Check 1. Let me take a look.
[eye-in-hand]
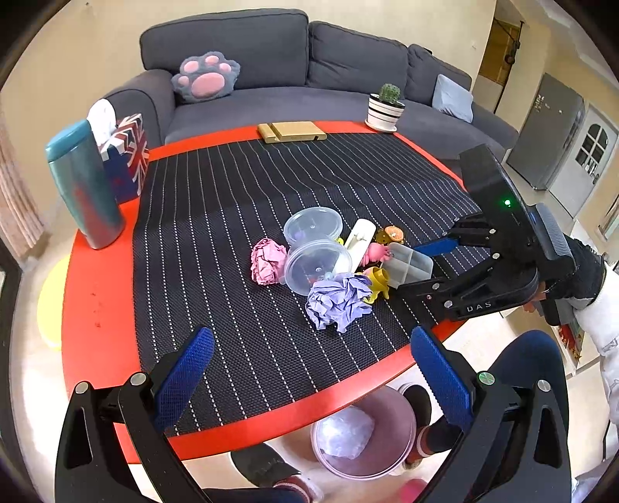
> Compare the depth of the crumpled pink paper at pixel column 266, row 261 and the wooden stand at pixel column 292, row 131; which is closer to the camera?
crumpled pink paper
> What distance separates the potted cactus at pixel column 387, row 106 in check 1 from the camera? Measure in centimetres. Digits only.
46
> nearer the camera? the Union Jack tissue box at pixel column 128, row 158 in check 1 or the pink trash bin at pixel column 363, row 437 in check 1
Union Jack tissue box
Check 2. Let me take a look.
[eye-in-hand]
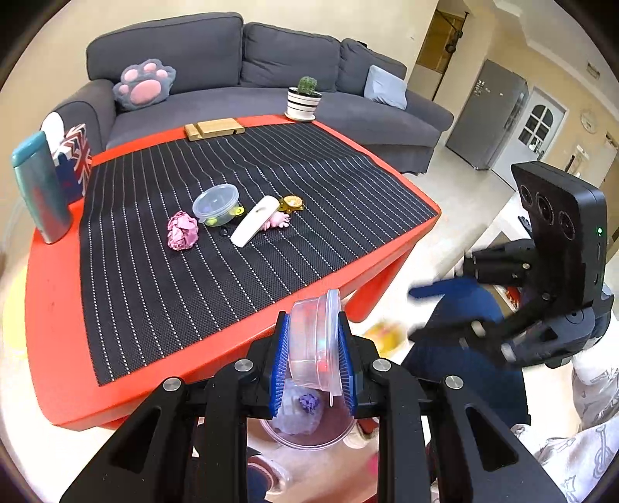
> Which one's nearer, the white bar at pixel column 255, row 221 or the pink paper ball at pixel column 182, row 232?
pink paper ball
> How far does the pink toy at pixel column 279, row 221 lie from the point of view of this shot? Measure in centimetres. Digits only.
29
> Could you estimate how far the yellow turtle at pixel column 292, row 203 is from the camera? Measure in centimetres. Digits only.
32
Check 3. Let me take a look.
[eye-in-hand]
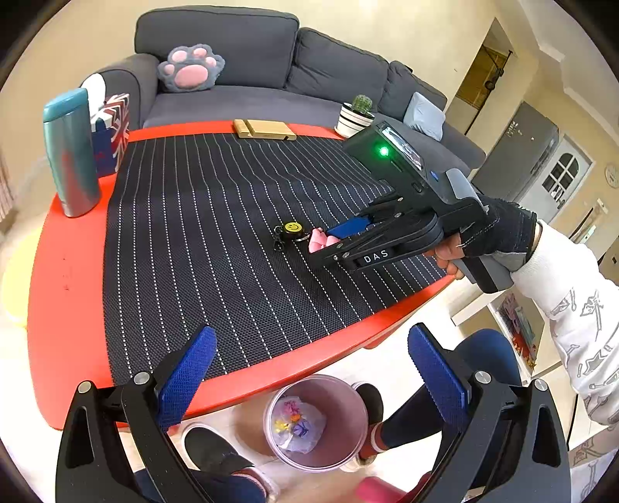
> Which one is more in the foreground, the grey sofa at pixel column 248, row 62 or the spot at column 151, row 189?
spot at column 151, row 189
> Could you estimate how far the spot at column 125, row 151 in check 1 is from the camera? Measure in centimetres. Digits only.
22
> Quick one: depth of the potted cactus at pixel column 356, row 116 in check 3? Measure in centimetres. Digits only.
53
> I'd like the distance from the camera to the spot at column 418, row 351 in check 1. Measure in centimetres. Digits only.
10
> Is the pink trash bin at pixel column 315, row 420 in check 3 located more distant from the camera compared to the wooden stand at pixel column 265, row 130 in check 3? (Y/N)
Y
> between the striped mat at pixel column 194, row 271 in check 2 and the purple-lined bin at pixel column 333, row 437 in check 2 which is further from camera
purple-lined bin
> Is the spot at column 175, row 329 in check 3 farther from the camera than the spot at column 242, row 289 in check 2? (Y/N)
N
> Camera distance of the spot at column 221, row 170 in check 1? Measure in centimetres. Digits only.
33
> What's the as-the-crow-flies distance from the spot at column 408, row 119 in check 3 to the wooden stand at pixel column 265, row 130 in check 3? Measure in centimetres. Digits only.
136
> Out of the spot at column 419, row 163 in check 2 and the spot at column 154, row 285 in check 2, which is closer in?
spot at column 154, row 285 in check 2
